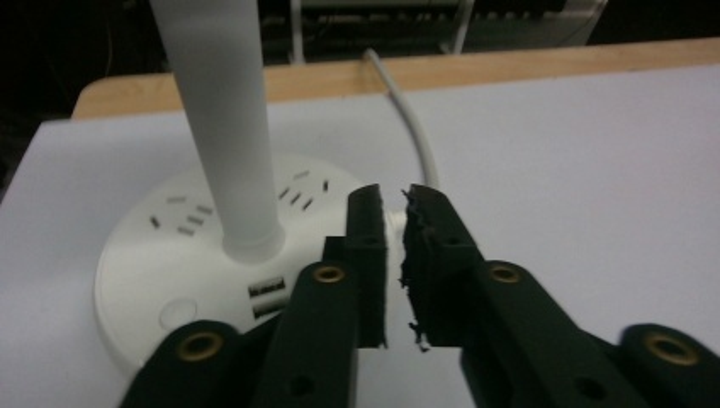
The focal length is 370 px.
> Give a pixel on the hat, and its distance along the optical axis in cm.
not in the image
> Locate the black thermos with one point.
black thermos not found
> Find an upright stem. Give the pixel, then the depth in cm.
226,128, 9.9 centimetres
